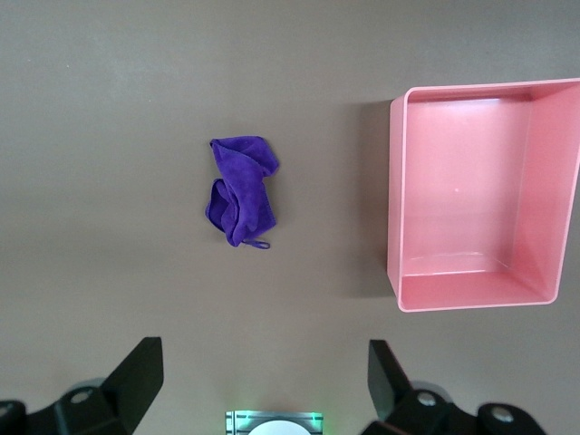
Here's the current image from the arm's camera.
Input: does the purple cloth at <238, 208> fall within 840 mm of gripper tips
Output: Yes
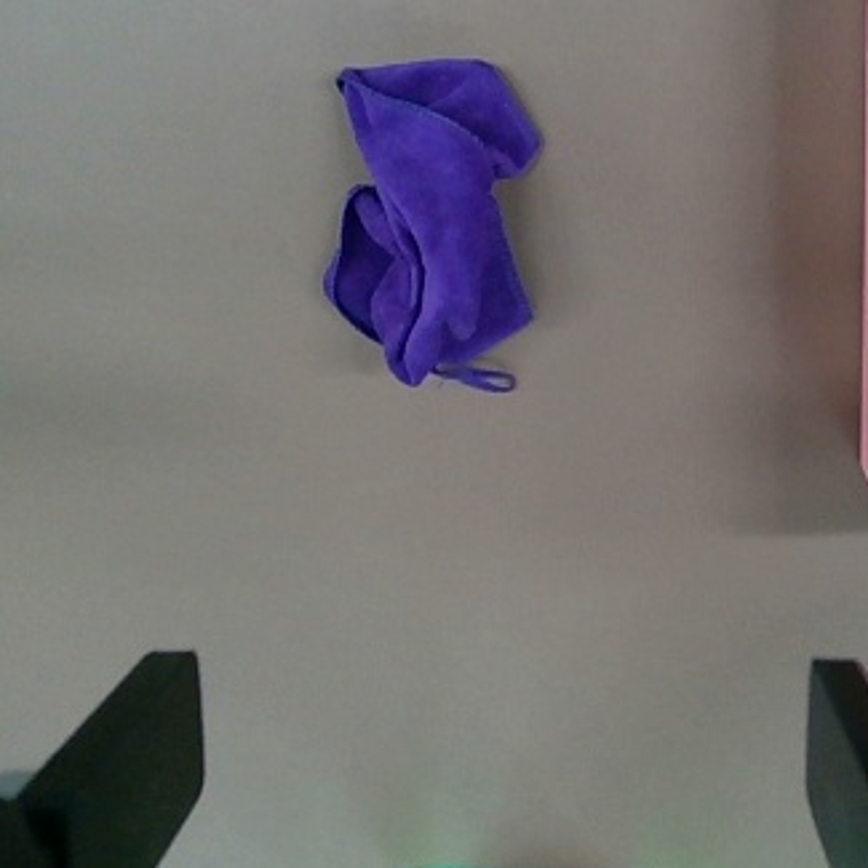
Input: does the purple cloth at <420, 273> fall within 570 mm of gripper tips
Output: Yes
